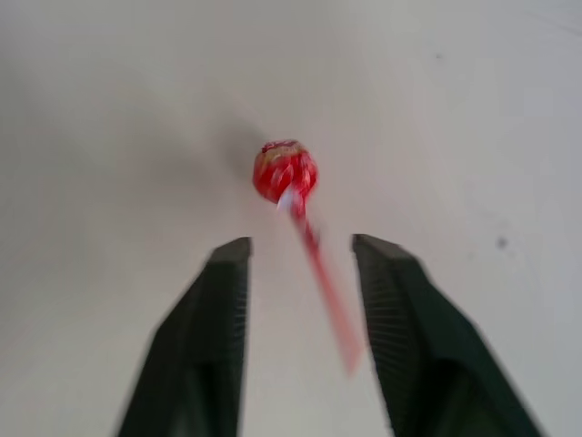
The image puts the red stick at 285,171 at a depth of 5.4 inches.
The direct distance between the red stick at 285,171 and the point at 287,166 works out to 0.1 inches.
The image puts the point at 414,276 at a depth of 2.9 inches.
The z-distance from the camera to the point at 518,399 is 2.3 inches.
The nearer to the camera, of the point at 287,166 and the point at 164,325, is the point at 164,325.
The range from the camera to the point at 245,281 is 3.3 inches.
